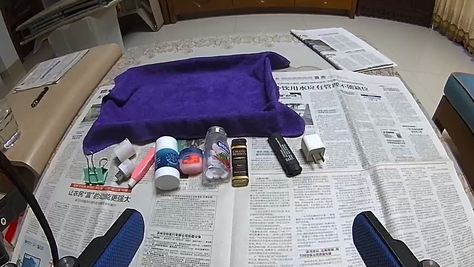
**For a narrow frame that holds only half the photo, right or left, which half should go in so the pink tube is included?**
left

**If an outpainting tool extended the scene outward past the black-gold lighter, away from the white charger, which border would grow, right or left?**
left

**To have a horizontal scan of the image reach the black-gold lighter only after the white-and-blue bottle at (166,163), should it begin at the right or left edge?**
left

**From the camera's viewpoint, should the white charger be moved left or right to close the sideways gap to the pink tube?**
left

